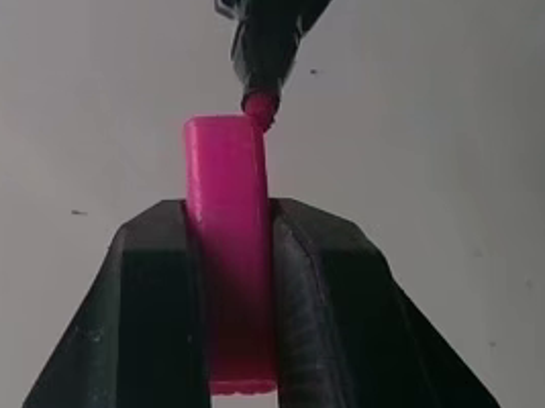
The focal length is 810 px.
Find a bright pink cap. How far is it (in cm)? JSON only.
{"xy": [227, 200], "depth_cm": 9.5}
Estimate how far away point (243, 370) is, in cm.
8.8
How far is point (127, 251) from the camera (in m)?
0.079
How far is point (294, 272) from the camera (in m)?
0.082
